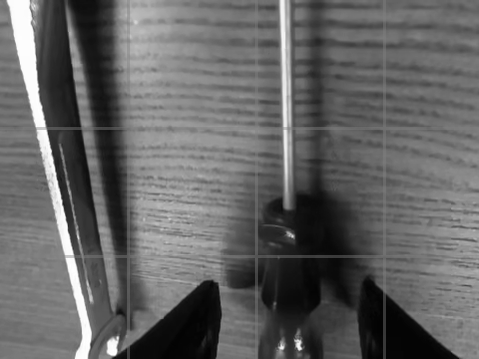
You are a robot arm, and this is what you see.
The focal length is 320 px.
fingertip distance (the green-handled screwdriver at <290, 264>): 0.021 m
